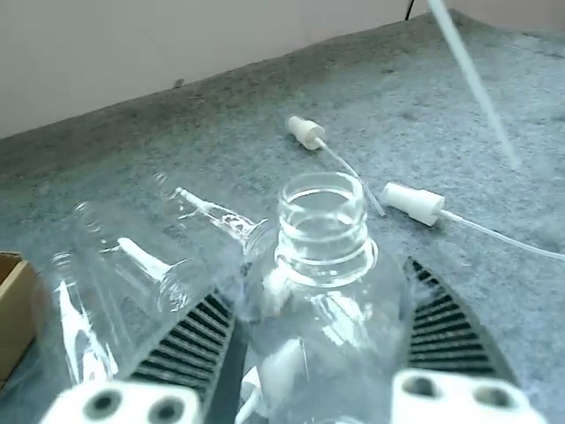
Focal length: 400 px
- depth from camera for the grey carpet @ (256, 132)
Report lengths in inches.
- 17.0 inches.
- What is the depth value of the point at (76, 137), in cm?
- 42.2 centimeters.
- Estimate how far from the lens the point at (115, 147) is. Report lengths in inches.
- 15.9 inches.
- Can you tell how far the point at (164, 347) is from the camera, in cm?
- 9.7 centimeters.
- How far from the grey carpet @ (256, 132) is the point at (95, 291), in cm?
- 23.8 centimeters.
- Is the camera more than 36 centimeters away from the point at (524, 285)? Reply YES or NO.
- NO.
